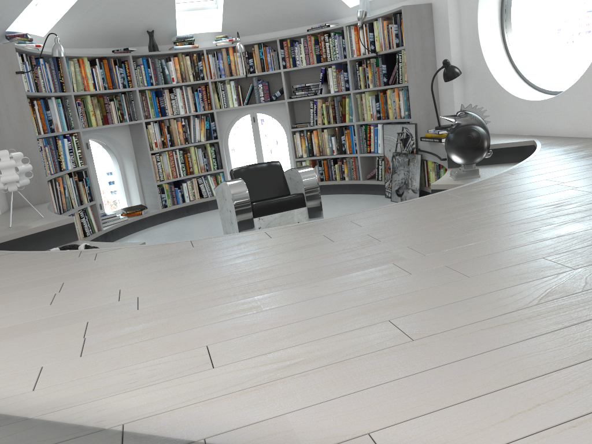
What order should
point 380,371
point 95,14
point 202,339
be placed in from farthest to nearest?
1. point 95,14
2. point 202,339
3. point 380,371

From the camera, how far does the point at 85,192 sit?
5.43 meters

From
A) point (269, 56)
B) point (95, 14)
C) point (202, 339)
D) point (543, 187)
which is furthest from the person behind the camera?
point (269, 56)

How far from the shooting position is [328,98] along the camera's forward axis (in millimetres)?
6447

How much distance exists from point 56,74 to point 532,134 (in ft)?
15.1

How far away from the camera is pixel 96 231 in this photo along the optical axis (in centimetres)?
555

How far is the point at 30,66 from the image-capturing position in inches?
186

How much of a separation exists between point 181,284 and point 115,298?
0.77 feet

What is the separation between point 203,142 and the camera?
6.59 meters

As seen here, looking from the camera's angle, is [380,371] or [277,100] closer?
[380,371]

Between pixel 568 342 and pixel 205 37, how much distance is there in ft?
20.8

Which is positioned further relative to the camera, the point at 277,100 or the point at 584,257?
the point at 277,100

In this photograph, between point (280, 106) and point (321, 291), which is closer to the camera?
point (321, 291)

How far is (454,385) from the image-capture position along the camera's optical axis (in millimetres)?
1037

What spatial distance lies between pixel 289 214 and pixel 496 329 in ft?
11.3

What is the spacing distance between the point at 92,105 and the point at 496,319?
5.36m

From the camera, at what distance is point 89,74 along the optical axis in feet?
18.3

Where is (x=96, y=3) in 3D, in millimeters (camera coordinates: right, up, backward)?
(-2091, 2124, -5365)

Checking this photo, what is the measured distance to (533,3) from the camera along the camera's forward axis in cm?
2924

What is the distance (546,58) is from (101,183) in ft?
69.3

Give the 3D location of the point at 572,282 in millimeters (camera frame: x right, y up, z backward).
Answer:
(774, -214, -1436)

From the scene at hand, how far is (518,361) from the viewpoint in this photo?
42.9 inches

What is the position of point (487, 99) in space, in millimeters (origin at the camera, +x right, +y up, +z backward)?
(1858, 1039, -4982)
